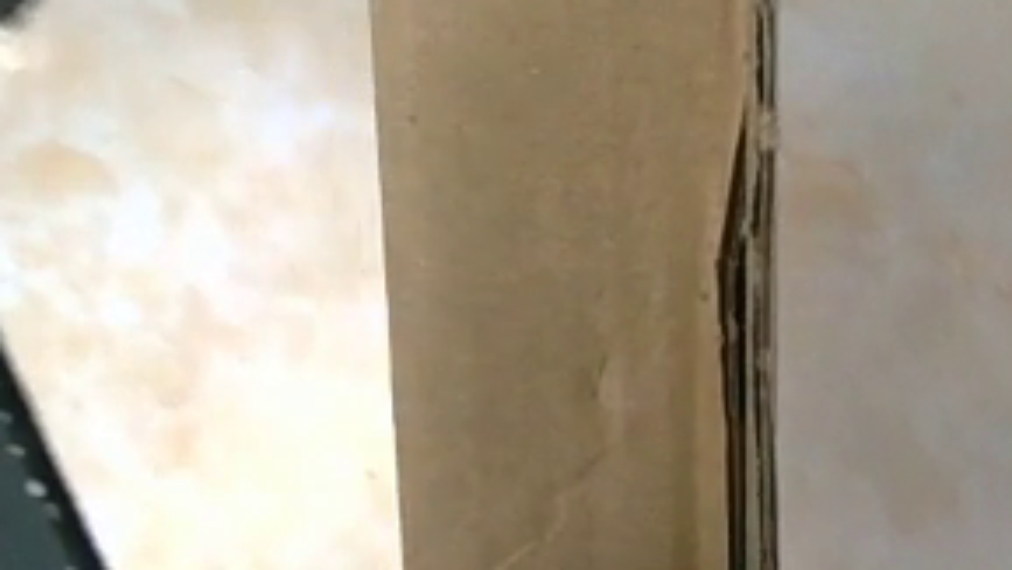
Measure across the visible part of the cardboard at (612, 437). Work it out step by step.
Real span ≈ 2.9 cm
Endpoints: (397, 437), (768, 437)
Span in pixels = 768 - 397 = 371 px
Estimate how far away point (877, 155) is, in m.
0.31
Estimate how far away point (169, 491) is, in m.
0.34
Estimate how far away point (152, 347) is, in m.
0.34
